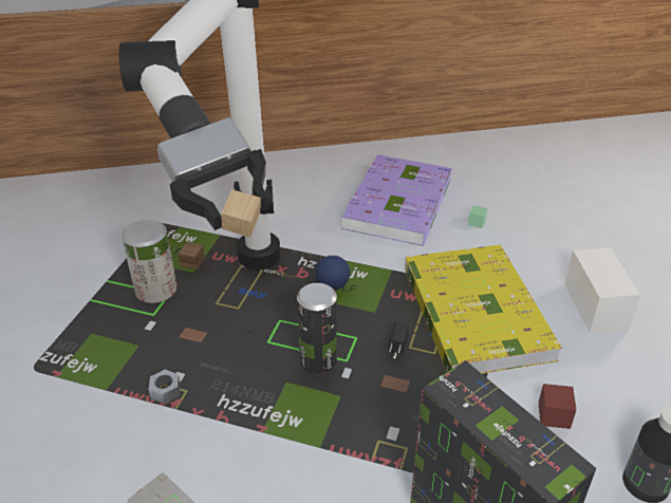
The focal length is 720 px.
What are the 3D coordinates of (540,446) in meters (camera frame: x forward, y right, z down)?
(0.687, 0.195, 0.185)

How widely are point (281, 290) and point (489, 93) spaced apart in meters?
0.67

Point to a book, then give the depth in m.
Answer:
(480, 310), 1.098 m

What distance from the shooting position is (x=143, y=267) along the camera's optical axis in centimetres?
110.4

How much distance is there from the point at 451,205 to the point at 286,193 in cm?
31.5

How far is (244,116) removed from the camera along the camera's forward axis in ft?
3.31

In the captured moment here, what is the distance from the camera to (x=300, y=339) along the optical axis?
1.01 m

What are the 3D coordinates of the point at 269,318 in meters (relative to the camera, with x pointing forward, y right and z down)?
(1.127, -0.101, 0.104)

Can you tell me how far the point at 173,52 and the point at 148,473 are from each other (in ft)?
1.68

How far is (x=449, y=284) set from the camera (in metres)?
1.14

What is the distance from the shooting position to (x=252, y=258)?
1.20 meters

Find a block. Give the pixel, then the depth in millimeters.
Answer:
[557,406], 941 millimeters

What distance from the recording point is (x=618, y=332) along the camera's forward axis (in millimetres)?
1100

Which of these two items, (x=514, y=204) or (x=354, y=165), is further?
(x=354, y=165)

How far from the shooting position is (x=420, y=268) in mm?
1173

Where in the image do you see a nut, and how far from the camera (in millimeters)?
(163,380), 1020 millimeters

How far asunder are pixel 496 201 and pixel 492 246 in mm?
181

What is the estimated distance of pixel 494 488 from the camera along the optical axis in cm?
70.8

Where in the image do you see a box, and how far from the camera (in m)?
(601, 290), 1.066 m
